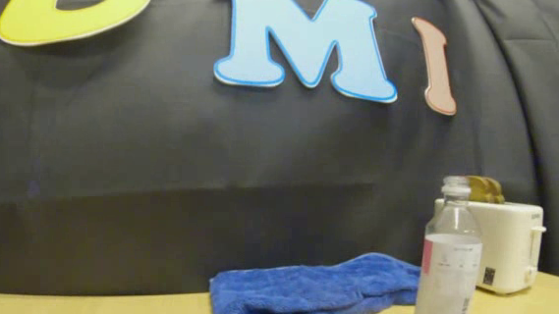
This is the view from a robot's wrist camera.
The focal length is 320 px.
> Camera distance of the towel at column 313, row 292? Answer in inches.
15.2 in
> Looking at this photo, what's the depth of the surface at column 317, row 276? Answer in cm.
46.5 cm
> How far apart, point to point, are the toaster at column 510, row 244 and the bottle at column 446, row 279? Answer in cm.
26.6 cm
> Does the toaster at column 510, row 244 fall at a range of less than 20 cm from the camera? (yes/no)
no
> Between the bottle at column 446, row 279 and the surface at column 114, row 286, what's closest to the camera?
the bottle at column 446, row 279
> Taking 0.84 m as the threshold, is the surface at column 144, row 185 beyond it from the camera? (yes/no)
no
